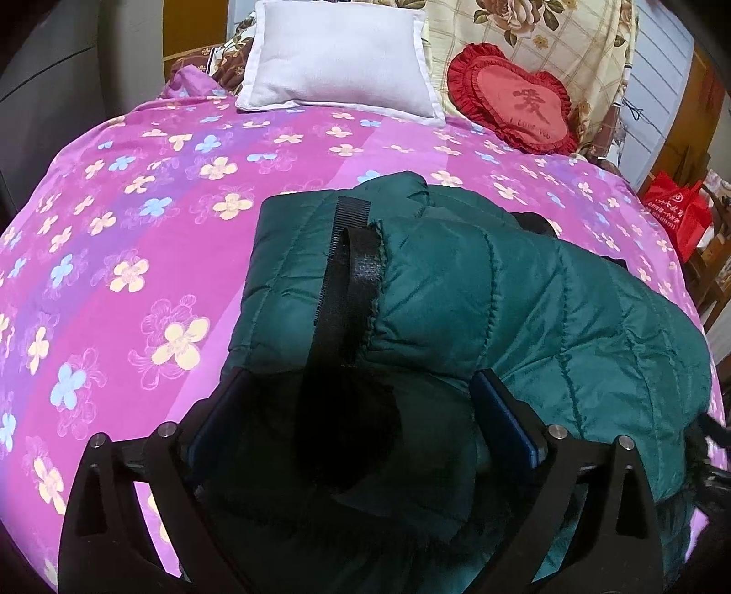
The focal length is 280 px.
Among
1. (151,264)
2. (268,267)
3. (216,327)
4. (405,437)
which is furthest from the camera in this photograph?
(151,264)

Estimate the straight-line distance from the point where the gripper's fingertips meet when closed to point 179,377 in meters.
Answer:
0.105

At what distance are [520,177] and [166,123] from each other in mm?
625

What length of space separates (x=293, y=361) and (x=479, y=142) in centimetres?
53.8

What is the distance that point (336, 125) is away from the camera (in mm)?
377

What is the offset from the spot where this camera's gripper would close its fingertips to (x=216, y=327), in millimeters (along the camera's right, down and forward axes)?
(-88, -17, 25)

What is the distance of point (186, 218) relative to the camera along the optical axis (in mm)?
211

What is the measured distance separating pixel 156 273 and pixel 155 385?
9.1cm

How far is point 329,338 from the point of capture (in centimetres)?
10.0

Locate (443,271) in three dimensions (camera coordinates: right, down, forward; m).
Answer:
(0.032, -0.011, 0.107)

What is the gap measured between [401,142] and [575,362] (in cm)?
36.7

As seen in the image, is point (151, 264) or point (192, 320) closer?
point (192, 320)

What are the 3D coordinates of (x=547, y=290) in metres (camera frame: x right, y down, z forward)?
(0.093, -0.004, 0.119)

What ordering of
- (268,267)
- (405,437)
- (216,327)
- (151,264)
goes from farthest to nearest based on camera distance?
(151,264), (216,327), (268,267), (405,437)

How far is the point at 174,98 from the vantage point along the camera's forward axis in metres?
0.434

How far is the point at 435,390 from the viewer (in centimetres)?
10.6

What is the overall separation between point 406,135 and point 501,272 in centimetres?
37.1

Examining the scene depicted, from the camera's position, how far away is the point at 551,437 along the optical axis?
0.063 meters

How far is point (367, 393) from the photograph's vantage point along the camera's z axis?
101 millimetres

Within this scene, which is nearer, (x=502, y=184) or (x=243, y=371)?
(x=243, y=371)

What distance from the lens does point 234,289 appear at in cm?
17.4

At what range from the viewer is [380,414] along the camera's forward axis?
97 mm

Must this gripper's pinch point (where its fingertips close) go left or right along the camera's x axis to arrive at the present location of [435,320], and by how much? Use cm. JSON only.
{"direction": "right", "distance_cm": 2.9}

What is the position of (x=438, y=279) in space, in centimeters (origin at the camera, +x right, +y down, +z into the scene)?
(3.0, -0.7, 10.6)

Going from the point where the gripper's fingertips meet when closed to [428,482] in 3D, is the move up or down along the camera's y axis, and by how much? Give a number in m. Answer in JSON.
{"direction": "down", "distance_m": 0.032}

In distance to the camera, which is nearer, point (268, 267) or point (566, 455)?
point (566, 455)

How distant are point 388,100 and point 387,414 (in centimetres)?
57.6
